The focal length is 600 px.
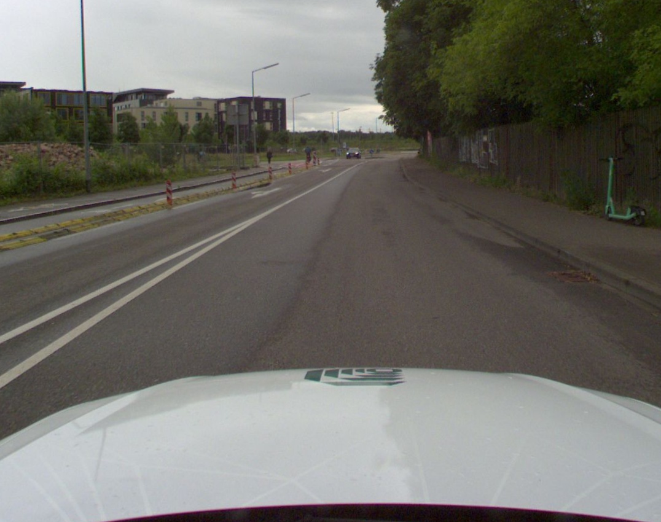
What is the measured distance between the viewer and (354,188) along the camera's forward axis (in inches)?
921

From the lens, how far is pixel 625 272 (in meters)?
6.90

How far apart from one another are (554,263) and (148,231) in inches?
308

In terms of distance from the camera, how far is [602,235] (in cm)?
931

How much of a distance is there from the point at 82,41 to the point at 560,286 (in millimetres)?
21280

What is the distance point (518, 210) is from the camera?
13187 millimetres

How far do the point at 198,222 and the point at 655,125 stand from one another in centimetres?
941

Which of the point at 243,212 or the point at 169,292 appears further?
the point at 243,212

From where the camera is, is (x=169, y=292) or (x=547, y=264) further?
(x=547, y=264)

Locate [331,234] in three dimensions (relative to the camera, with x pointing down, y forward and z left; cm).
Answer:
(-50, 1097, -3)

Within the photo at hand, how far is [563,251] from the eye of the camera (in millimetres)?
8365

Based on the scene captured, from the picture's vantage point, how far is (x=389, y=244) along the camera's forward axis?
32.4 feet

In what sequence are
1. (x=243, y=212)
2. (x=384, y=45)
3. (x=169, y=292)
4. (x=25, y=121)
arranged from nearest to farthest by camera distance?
(x=169, y=292) < (x=243, y=212) < (x=384, y=45) < (x=25, y=121)

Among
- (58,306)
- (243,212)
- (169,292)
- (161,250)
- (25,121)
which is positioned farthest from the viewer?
(25,121)

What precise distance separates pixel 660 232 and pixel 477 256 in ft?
10.2

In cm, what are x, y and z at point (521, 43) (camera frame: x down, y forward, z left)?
(-436, 1152, -394)

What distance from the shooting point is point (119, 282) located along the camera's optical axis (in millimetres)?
7318

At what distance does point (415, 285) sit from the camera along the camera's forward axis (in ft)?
22.9

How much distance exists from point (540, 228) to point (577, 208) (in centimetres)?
258

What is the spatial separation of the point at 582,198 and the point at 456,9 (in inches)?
330

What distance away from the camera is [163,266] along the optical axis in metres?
8.19

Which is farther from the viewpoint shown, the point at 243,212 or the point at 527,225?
the point at 243,212

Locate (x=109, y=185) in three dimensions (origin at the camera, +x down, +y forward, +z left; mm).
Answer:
(-3256, 25738, 9481)
